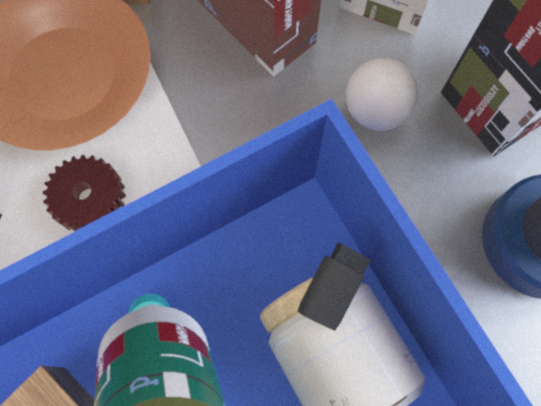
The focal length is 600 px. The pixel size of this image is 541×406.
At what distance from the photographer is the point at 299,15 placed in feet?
1.486

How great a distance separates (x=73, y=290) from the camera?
41.3cm

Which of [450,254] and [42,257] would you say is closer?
[42,257]

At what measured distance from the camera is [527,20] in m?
0.365

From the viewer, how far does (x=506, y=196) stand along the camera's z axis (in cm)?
44.3

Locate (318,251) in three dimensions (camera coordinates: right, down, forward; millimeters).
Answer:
(38, 37, 461)

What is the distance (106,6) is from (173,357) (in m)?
0.327

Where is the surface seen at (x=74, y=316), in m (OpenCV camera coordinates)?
(-0.147, 0.085, 0.447)

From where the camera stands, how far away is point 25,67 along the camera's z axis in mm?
505

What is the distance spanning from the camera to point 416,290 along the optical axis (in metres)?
0.377

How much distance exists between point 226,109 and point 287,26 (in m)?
0.089

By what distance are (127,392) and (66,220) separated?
0.652 feet

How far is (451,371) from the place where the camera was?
39.5 centimetres

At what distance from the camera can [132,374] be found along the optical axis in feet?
0.990

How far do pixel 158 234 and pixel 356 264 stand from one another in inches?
5.37

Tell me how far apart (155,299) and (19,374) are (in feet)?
0.375

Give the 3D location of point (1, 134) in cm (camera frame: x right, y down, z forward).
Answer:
(-21.1, -5.4, 46.9)

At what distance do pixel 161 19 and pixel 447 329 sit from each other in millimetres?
355

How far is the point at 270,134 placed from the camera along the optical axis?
1.192 feet

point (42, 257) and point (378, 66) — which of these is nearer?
point (42, 257)
